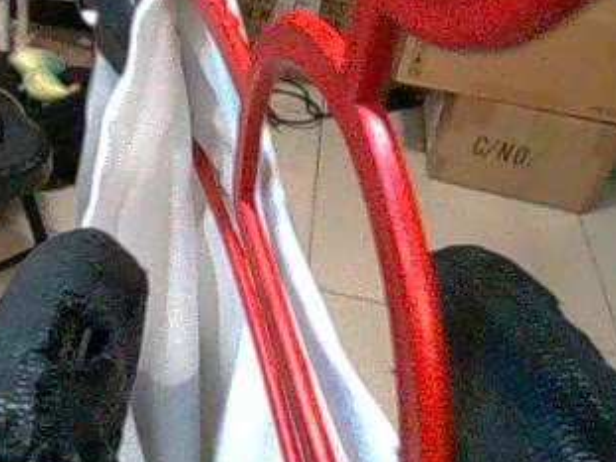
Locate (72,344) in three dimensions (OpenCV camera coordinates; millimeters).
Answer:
(-21, 10, 70)

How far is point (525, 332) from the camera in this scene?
0.076 metres

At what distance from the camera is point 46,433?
6.2 centimetres

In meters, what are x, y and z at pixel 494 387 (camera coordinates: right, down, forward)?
(0.016, 0.014, 0.074)

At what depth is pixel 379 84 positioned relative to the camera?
0.076 m

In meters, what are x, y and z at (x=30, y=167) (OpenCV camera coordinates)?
(-0.333, -0.076, 0.920)

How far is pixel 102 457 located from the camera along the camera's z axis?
6.7 centimetres

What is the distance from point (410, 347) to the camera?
0.076 meters

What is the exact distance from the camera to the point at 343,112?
0.080 metres

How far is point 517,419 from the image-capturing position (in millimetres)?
70

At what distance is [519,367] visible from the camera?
7.3cm

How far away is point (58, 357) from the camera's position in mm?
68
